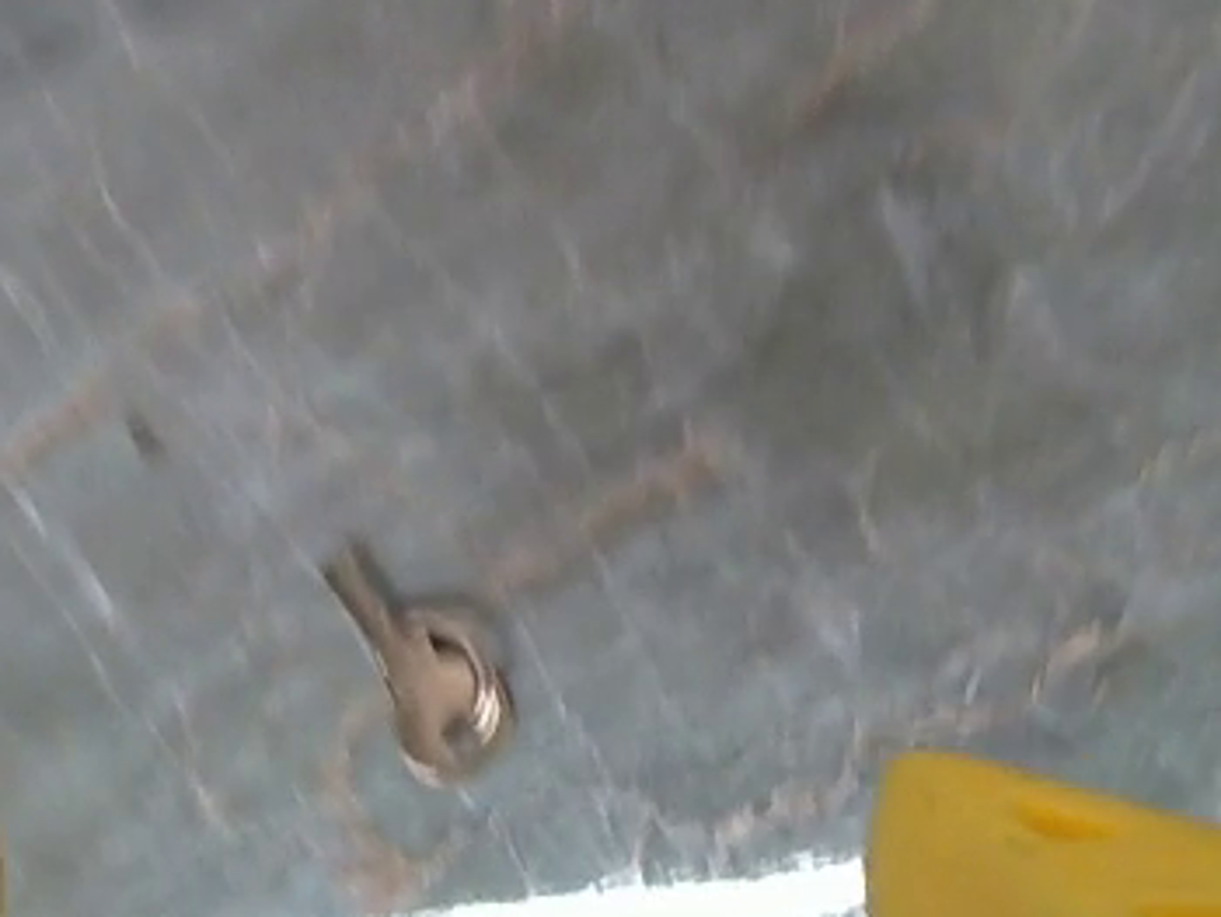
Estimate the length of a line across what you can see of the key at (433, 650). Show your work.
Real span ~ 1.3 cm
Edges: (385, 672), (481, 630)
Span in the image = sqrt((481 - 385)**2 + (672 - 630)**2) = 105 px
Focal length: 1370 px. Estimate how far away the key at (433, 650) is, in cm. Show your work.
Depth = focal length * real span / span in the image = 1370 * 1.3 / 105 = 17.0 cm
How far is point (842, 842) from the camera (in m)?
0.152
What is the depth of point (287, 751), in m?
0.171
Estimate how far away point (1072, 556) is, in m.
0.142
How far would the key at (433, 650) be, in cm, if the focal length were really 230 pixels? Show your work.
Depth = focal length * real span / span in the image = 230 * 1.3 / 105 = 2.8 cm
